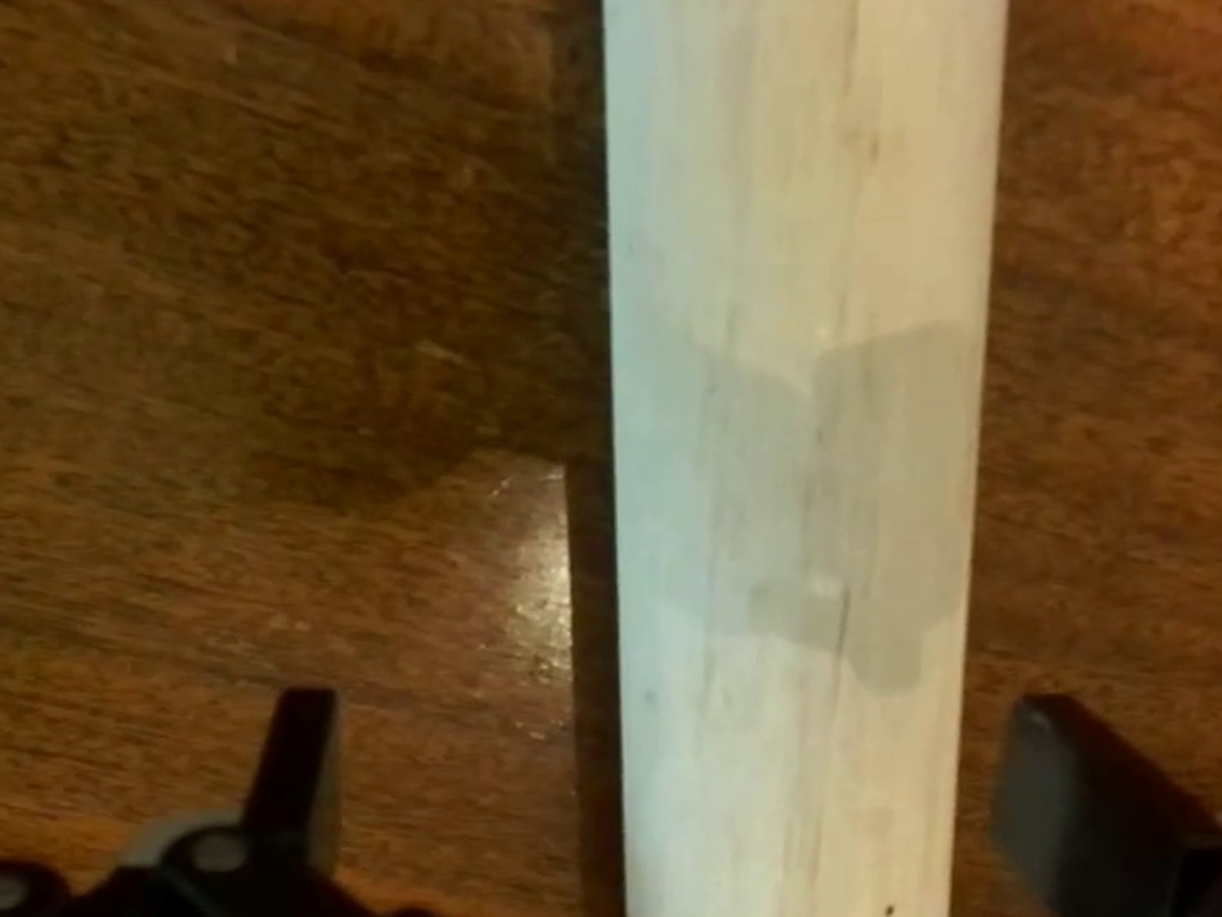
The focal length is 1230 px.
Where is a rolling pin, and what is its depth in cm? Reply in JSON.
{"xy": [799, 101], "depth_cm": 17.3}
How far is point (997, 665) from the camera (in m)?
0.25
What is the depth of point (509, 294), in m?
0.23
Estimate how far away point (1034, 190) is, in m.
0.22
